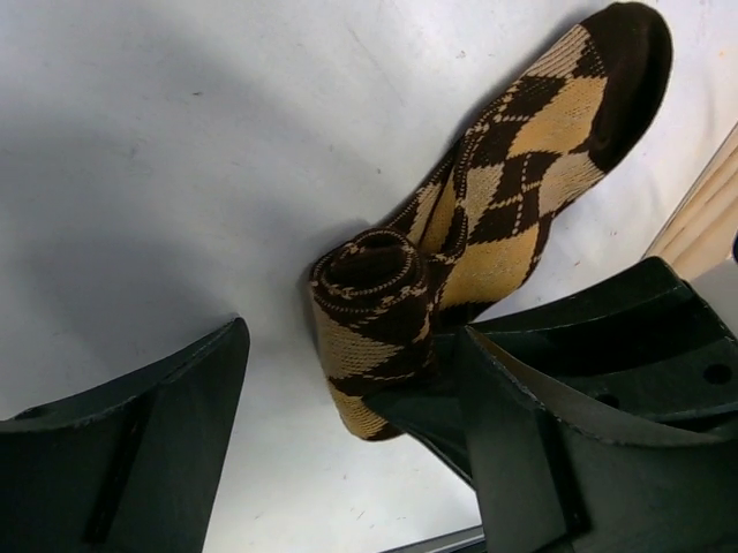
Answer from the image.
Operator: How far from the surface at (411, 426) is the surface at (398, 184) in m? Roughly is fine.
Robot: I get 0.09m.
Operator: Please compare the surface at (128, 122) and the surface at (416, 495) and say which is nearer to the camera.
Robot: The surface at (128, 122) is nearer.
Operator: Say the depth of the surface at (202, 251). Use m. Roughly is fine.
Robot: I'd say 0.13m.
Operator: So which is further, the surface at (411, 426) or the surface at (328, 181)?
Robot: Farther: the surface at (411, 426)
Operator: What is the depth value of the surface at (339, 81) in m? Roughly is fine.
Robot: The surface at (339, 81) sits about 0.13m away.
